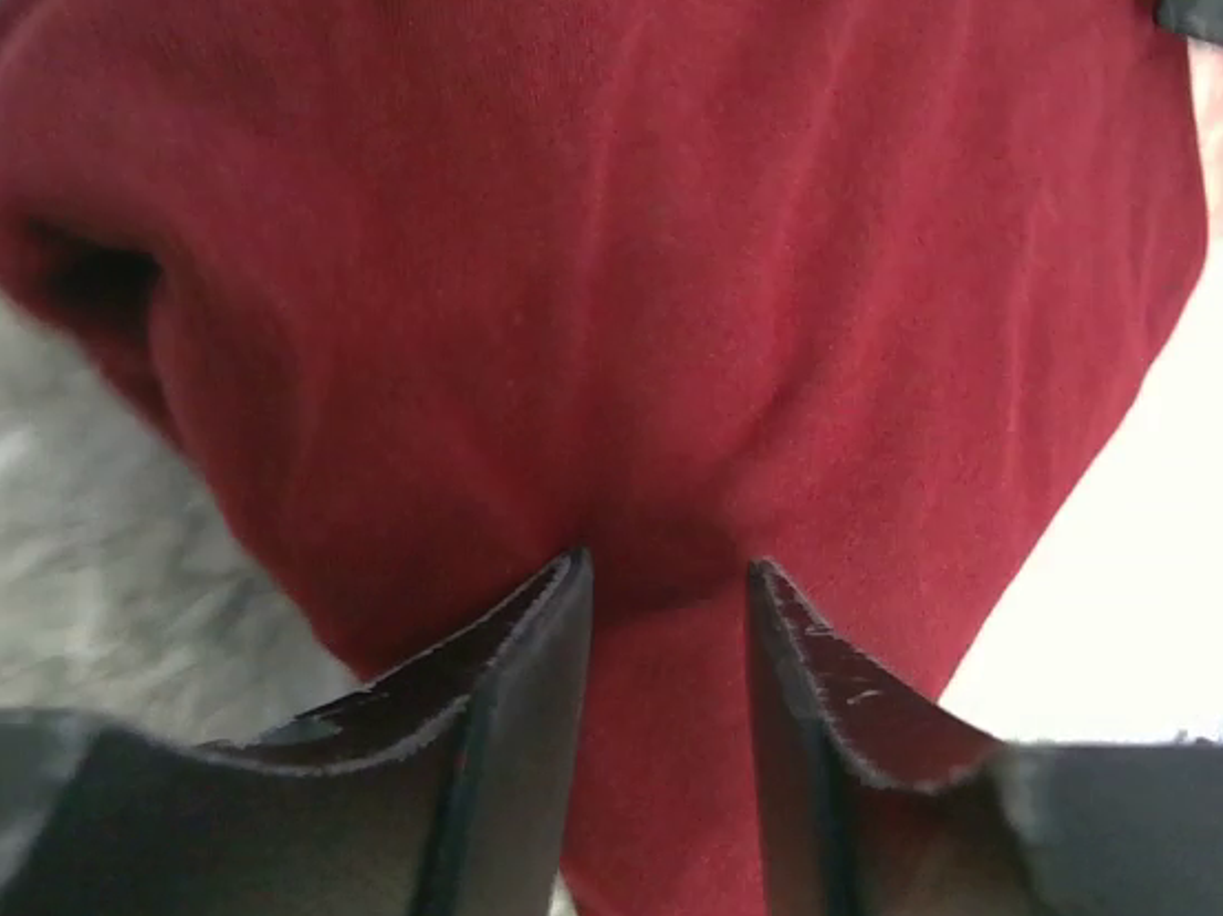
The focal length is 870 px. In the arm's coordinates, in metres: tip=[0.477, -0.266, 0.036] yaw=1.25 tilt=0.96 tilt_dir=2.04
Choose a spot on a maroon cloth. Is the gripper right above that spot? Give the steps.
Maroon cloth: at (684, 257)
Spot straight below the gripper: (643, 567)
Offset right in the picture ≈ 0.005 m
Offset up in the picture ≈ 0.053 m
Picture right, in the arm's axes = (cos(yaw), sin(yaw)) = (cos(1.25), sin(1.25)) = (0.315, 0.949)
Picture up, in the arm's axes = (-sin(yaw), cos(yaw)) = (-0.949, 0.315)
Move = offset right × picture right + offset up × picture up = 0.005 × (0.315, 0.949) + 0.053 × (-0.949, 0.315) = (-0.049, 0.021) m
Target = tip + move = (0.477, -0.266) + (-0.049, 0.021) = (0.428, -0.245) m
Length of the move = √((-0.049)² + 0.021²) = 0.053 m
Lined up (within 0.02 m)? 0.053 ≥ 0.02, so no
